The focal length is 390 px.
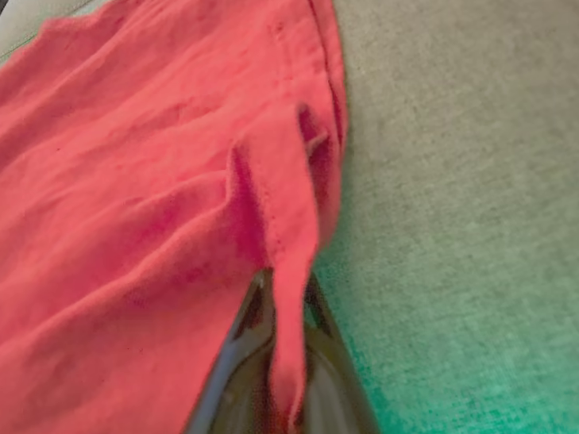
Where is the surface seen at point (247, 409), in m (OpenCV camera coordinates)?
(-0.007, 0.033, 0.064)

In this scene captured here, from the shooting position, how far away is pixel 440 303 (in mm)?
92

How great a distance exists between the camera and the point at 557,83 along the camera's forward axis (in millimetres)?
109

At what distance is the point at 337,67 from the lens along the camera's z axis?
0.450 feet

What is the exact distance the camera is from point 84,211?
14.5 centimetres

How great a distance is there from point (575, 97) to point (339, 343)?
9.1cm

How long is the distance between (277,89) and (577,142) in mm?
89

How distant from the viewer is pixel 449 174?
0.106 m

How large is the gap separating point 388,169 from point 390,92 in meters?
0.029

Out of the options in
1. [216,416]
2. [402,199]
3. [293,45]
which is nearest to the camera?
[216,416]

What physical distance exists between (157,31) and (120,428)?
0.164 m

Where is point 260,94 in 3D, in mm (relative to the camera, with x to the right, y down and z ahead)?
(-10, -43, 140)

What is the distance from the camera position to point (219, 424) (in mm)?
60

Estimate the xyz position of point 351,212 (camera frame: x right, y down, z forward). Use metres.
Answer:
(0.017, -0.001, 0.110)

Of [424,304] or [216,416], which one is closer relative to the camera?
[216,416]

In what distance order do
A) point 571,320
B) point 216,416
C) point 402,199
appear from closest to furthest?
1. point 216,416
2. point 571,320
3. point 402,199

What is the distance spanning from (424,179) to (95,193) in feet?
0.386

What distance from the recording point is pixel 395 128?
119 millimetres

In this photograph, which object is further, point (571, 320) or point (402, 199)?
point (402, 199)

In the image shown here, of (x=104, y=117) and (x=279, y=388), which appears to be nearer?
(x=279, y=388)

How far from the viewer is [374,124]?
0.122m

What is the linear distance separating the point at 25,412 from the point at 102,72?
149 mm

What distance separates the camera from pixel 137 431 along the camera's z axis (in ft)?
0.320
